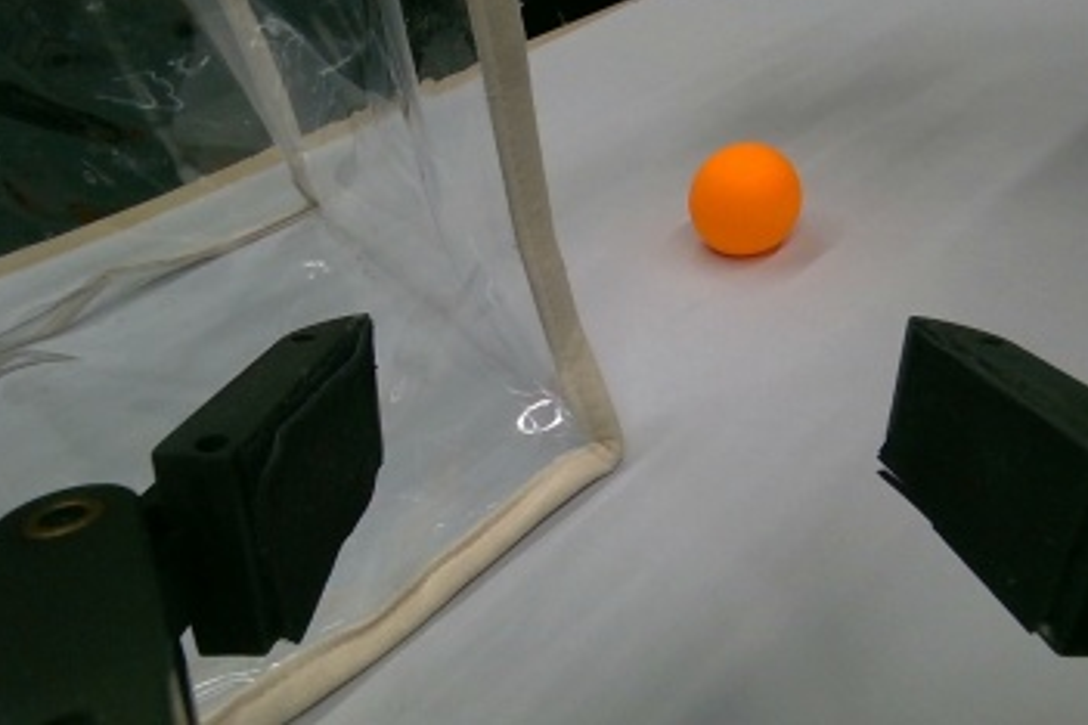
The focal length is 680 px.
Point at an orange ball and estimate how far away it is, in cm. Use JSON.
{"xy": [745, 190], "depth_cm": 23.3}
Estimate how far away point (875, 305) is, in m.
0.22
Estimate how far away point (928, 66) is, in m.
0.36
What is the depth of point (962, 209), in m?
0.26
